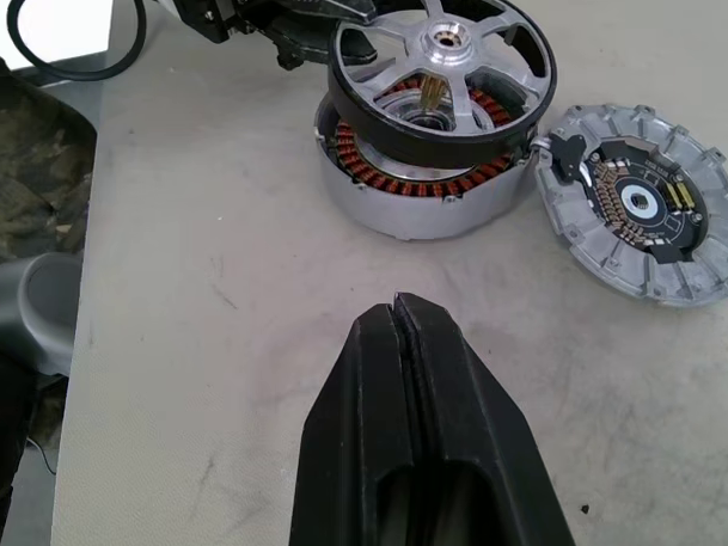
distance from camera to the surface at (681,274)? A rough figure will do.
roughly 18 centimeters
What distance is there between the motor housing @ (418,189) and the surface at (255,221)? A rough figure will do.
roughly 8 centimeters
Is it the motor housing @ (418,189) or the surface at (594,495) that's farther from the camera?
the motor housing @ (418,189)
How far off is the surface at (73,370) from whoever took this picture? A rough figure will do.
roughly 18 centimeters
